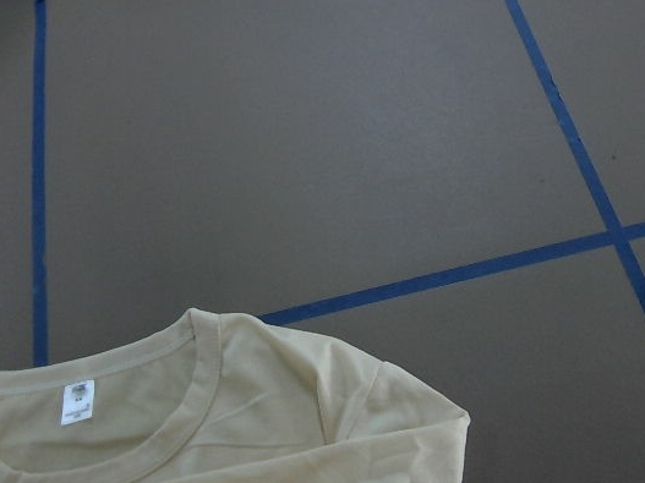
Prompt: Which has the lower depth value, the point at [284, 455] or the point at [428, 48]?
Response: the point at [284, 455]

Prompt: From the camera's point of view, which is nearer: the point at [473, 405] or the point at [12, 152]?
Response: the point at [473, 405]

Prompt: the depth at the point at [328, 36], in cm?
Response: 46.5 centimetres

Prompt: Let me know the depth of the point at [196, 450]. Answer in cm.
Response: 34.6 centimetres

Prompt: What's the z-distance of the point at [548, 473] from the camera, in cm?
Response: 31.8 centimetres

